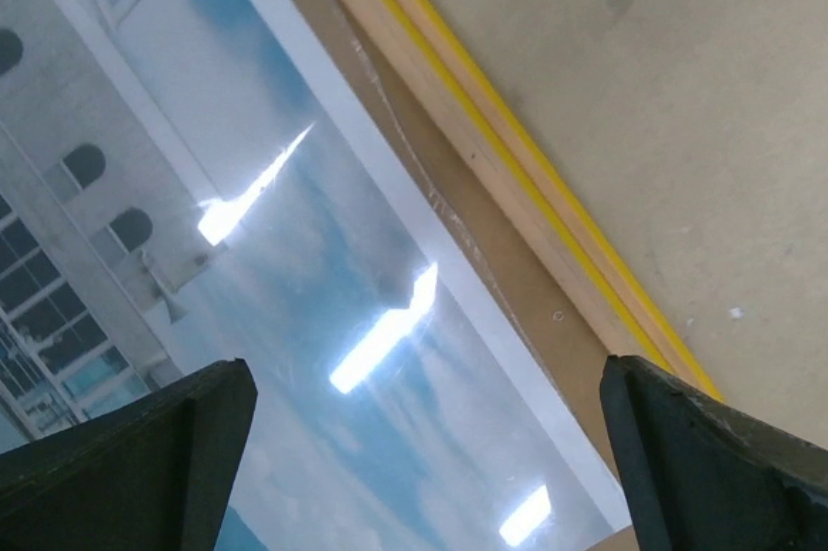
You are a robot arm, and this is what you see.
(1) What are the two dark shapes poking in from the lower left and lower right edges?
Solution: The gripper's fingers
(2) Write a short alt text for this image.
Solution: A gripper's view of a shiny picture of a building and cloudy sky, lying beside yellow-edged wooden strips.
(3) What's the remaining forward stroke to the brown backing board at x=532, y=302?
Solution: 3.6 inches more.
(4) Give me the side offset to the brown backing board at x=532, y=302, measured from the fingertips.
Solution: Roughly 1.6 inches right.
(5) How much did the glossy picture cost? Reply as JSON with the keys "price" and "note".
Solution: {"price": null, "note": "The photo doesn't show what the picture cost."}
